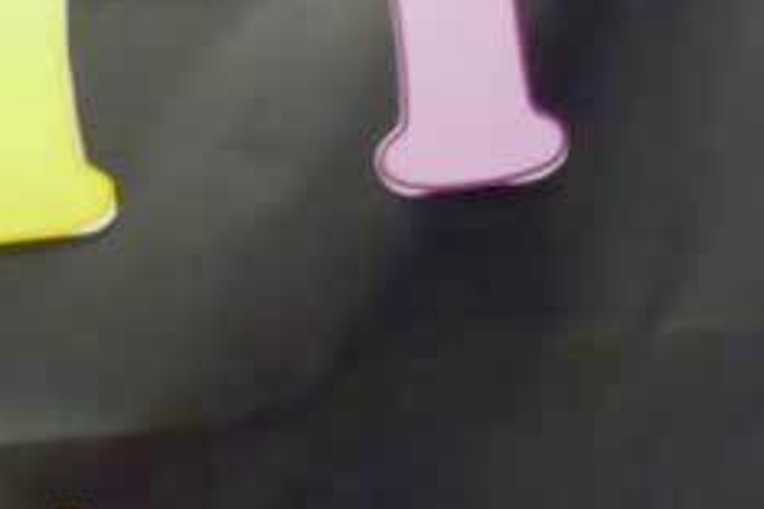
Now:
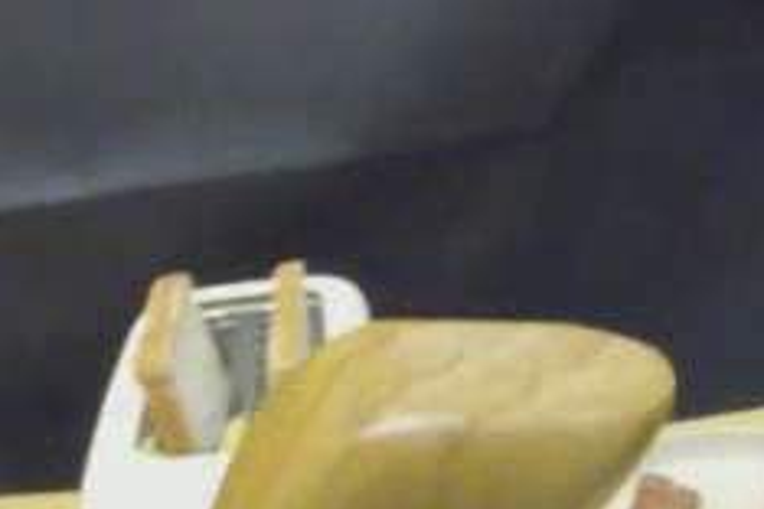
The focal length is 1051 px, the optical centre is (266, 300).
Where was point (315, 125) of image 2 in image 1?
[106, 403]
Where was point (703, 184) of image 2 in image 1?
[441, 449]
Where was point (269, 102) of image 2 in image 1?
[68, 377]
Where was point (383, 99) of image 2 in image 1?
[162, 378]
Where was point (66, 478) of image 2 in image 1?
out of view
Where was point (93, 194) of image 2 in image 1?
out of view
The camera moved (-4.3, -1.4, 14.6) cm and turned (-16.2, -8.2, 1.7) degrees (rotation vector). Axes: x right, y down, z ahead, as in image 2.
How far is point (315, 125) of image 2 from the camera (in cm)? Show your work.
Match in image 1: (106, 403)
Lens distortion: too large to triangulate
Estimated depth ≈ 70.9 cm
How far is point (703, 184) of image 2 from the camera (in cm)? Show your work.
Match in image 1: (441, 449)
Lens distortion: too large to triangulate
Estimated depth ≈ 73.2 cm
